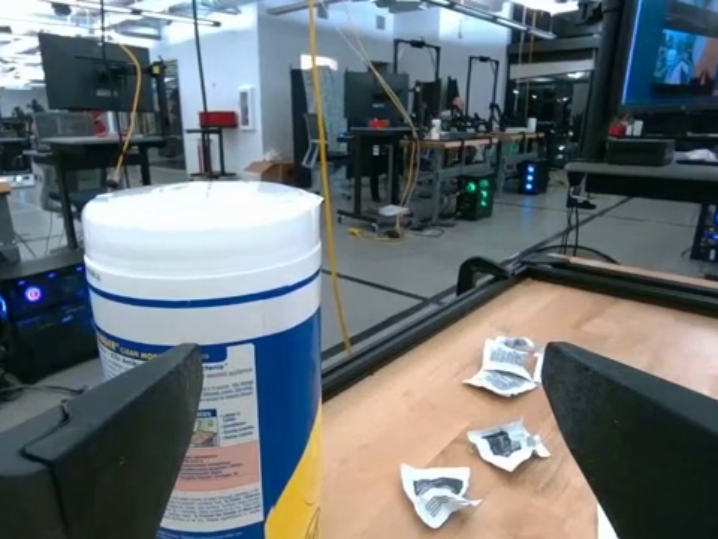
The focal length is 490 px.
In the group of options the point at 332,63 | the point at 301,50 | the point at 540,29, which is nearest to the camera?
the point at 332,63

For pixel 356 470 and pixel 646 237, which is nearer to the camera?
pixel 356 470

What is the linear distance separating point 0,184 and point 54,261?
376 mm

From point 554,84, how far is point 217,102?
3929 millimetres

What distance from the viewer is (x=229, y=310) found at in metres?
0.180

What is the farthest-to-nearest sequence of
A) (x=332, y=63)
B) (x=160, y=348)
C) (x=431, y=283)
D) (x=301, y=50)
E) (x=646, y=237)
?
(x=301, y=50) → (x=332, y=63) → (x=646, y=237) → (x=431, y=283) → (x=160, y=348)

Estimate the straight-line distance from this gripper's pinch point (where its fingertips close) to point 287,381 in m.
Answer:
0.103

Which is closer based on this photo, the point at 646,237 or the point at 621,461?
the point at 621,461

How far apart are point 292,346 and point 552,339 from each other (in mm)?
452

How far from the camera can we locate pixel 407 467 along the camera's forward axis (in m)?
0.349

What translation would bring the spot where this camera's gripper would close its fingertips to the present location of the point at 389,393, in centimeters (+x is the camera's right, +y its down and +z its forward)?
(2.5, 9.4, 33.9)

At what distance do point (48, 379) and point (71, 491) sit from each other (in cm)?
223.0

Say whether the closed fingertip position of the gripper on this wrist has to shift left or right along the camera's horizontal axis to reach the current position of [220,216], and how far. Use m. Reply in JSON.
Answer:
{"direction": "left", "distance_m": 0.055}

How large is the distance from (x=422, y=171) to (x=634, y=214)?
2152 mm

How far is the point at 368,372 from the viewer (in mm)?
477

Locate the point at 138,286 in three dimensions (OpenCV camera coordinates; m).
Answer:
(-0.083, 0.006, 0.175)

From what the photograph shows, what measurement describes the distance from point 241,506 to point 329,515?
4.65 inches

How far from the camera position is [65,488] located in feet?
0.192

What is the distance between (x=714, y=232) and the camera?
11.649ft

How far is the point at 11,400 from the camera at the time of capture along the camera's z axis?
5.599 ft

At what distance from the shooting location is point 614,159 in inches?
43.15

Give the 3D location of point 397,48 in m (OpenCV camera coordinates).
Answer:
(0.409, -2.428, 5.376)

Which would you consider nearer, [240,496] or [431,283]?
[240,496]

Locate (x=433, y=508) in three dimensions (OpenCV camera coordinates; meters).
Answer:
(0.047, 0.152, 0.310)

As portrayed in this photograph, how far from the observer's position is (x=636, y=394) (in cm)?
8.2

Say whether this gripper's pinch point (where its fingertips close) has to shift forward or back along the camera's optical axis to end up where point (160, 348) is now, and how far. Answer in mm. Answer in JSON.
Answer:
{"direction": "forward", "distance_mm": 70}

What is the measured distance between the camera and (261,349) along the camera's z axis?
0.191 meters
